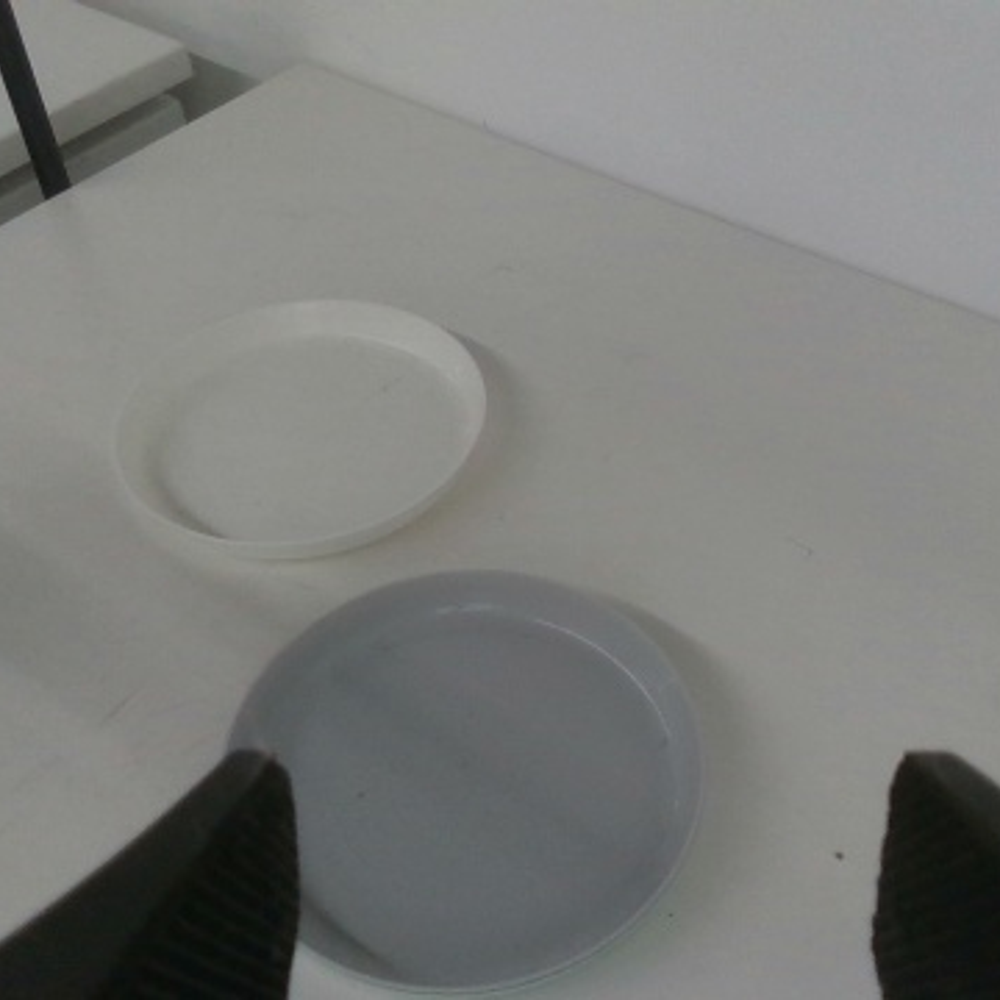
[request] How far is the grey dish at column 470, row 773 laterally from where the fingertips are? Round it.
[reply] Left by 1 inch.
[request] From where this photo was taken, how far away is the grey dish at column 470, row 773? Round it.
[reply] 19 inches.
